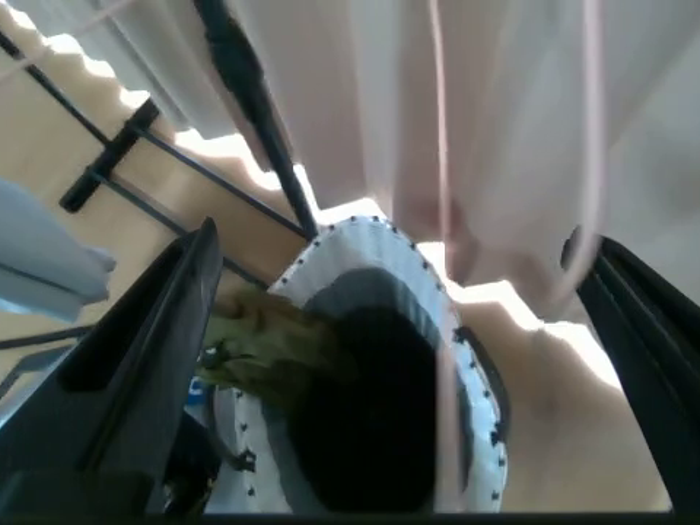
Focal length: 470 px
What's the range from the camera to the spot at (430, 304) in mm?
Answer: 695
What's the range from the camera to the spot at (67, 190) in mm?
Answer: 1216
Tell me the depth offset from the spot at (136, 73) to the spot at (18, 153). Use mm.
Answer: 242
Estimate how far from the lens the spot at (274, 199) is. Use mm.
Answer: 1143
How far back from the lens is the spot at (667, 111) in mm?
Answer: 453
Give me the depth of the spot at (267, 273). Use mm.
Answer: 1101
